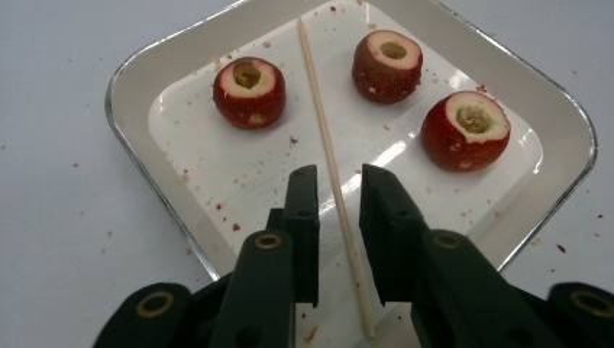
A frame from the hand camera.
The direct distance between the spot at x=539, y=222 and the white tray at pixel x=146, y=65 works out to 15.9 cm.
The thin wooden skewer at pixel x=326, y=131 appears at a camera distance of 13.3 cm.
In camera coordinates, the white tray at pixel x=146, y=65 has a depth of 13.1 cm.
